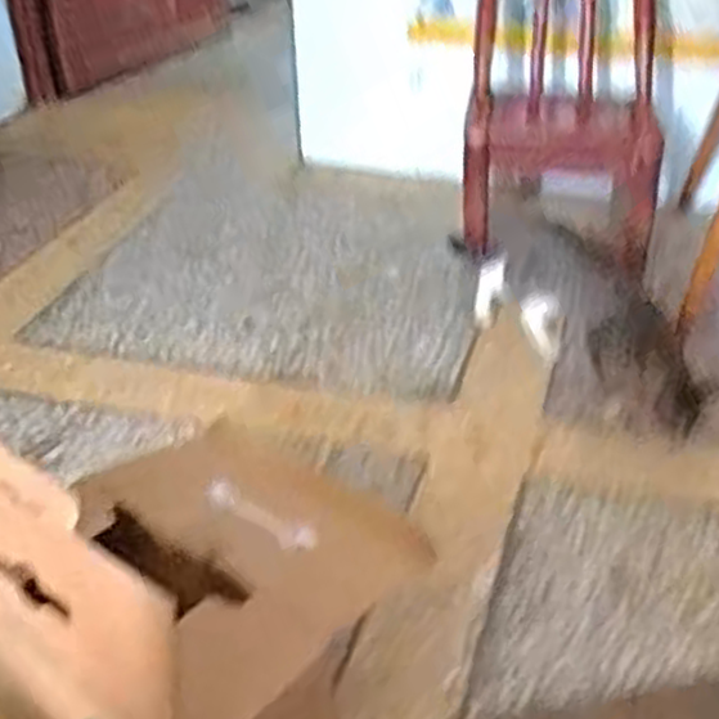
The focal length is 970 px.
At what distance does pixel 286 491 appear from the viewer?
42.76 inches

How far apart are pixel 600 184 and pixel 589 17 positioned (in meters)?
0.356

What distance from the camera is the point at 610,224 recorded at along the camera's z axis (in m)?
2.046

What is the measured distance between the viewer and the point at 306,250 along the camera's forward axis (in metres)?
2.080

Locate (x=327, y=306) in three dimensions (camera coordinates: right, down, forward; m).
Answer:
(-0.060, -0.101, 1.888)

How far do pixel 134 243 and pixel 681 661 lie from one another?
4.934 feet

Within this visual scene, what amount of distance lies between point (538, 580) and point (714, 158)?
132.7cm

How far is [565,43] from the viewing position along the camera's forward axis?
6.856 feet

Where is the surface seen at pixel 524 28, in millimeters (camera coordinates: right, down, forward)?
(350, -699, 2070)

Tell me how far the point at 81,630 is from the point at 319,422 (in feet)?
2.678

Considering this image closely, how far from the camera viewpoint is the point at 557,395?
5.207 ft

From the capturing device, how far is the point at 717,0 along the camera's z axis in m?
1.990

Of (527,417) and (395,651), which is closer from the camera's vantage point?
(395,651)

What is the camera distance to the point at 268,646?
898 mm

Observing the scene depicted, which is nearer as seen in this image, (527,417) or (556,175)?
(527,417)

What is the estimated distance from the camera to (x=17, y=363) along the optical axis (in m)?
1.836

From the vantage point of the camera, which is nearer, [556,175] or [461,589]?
[461,589]

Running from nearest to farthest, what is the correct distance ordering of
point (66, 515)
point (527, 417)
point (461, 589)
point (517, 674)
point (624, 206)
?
1. point (66, 515)
2. point (517, 674)
3. point (461, 589)
4. point (527, 417)
5. point (624, 206)

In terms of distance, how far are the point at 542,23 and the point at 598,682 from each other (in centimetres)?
143.4

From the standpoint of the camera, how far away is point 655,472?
1.464 metres

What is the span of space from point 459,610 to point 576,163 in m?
1.148

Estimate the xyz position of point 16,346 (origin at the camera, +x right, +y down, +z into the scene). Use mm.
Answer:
(-637, -22, 1865)

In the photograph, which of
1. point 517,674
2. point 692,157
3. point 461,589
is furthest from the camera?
point 692,157
